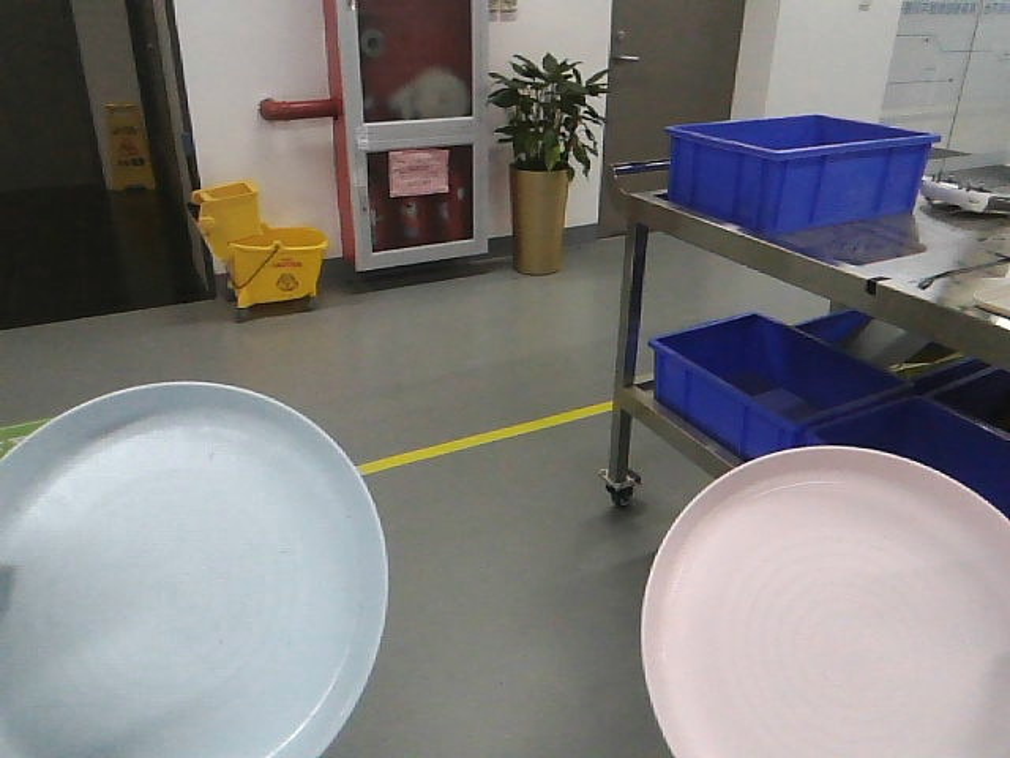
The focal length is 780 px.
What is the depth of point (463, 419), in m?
2.61
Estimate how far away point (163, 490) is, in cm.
35.6
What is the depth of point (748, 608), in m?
0.37
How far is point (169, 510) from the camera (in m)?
0.35
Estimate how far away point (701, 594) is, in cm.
38.0
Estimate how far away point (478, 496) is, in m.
2.23
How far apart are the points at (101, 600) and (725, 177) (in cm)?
154.4
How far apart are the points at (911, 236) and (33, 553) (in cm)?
168.2
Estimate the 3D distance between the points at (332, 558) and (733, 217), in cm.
144.7
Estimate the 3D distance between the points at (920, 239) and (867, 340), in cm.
48.6
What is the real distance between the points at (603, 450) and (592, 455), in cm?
4.9
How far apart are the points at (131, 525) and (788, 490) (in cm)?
31.4
